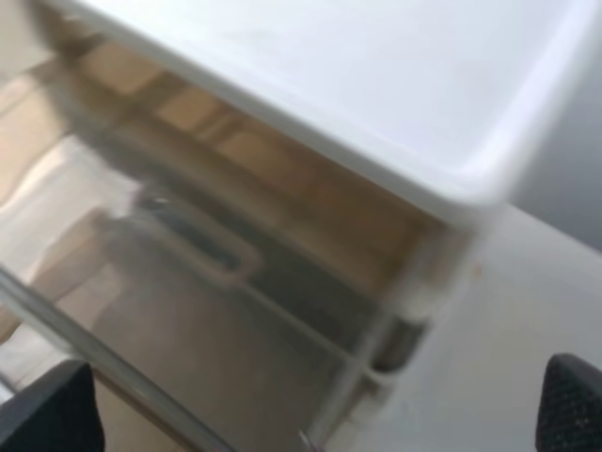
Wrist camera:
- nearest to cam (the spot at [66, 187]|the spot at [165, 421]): The spot at [165, 421]
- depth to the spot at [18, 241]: 503 mm
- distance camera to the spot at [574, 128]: 586 mm
